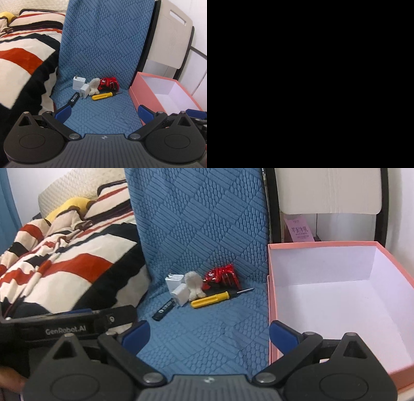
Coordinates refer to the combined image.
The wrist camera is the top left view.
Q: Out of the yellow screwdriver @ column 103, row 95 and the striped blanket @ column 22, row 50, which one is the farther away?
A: yellow screwdriver
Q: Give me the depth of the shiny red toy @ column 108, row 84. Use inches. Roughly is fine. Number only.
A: 18
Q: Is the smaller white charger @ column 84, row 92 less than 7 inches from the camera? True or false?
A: false
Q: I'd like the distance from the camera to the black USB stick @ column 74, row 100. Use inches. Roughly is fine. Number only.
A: 15
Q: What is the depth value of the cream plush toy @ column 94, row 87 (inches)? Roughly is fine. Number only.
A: 17
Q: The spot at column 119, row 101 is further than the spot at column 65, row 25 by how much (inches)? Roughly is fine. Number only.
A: 4
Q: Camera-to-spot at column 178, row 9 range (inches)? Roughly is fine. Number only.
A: 13
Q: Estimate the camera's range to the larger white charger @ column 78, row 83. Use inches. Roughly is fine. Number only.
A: 17
